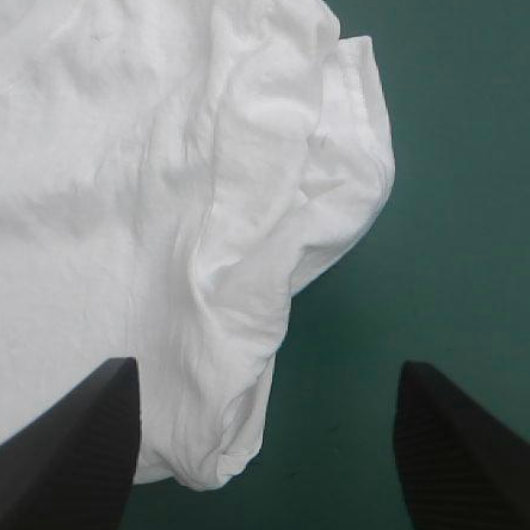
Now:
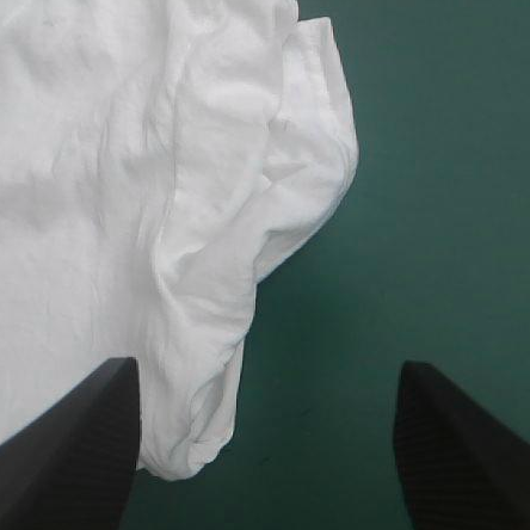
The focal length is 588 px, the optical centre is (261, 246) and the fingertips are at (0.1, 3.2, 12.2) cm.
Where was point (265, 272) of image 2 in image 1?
[300, 287]
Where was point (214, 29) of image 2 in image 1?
[257, 46]
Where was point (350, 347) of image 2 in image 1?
[381, 364]
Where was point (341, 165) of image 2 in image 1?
[378, 183]
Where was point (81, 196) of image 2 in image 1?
[121, 206]
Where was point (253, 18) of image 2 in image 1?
[295, 36]
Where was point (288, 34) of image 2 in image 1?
[328, 52]
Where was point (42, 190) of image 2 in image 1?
[83, 199]
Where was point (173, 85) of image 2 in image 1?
[215, 100]
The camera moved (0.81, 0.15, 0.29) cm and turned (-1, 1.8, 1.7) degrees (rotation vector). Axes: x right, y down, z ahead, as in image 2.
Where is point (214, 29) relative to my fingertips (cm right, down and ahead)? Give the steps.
Same point in image 1: (257, 46)
Lens distortion: small
Corrected for the turn = (257, 46) rotated by (1, -1.8, -1.7) degrees = (232, 35)
Shift in x = 232 - 214 = 18 px
Pixels from centre = 232 - 261 = -29 px
Depth = (focal length * move right - pixels from centre * move ahead) / shift = (588 * 0.81 - (-29) * 0.29) / 18 = (476.28 - (-8.41)) / 18 = 484.69 / 18 = 26.9 cm
Right of the camera = (x - centre x) * depth / focal length = (214 - 261) * 26.9 / 588 = -2.2 cm
Down from the camera = (y - centre y) * depth / focal length = (29 - 246) * 26.9 / 588 = -9.9 cm
Offset = (right, down, depth) - fingertips = (-2.2, -9.9, 26.9) - (0.1, 3.2, 12.2) = (-2.3, -13.1, 14.7) cm
If I closed now, would that point be between the fingertips? no
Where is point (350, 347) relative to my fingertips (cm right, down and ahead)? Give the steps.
Same point in image 1: (381, 364)
Lens distortion: small
Corrected for the turn = (381, 364) rotated by (1, -1.8, -1.7) degrees = (365, 349)
Shift in x = 365 - 350 = 15 px
Pixels from centre = 365 - 261 = 104 px
Depth = (focal length * move right - pixels from centre * move ahead) / shift = (588 * 0.81 - 104 * 0.29) / 15 = (476.28 - 30.16) / 15 = 446.12 / 15 = 29.7 cm
Right of the camera = (x - centre x) * depth / focal length = (350 - 261) * 29.7 / 588 = 4.5 cm
Down from the camera = (y - centre y) * depth / focal length = (347 - 246) * 29.7 / 588 = 5.1 cm
Offset = (right, down, depth) - fingertips = (4.5, 5.1, 29.7) - (0.1, 3.2, 12.2) = (4.4, 1.9, 17.5) cm
If I closed now, would that point be between the fingertips? no
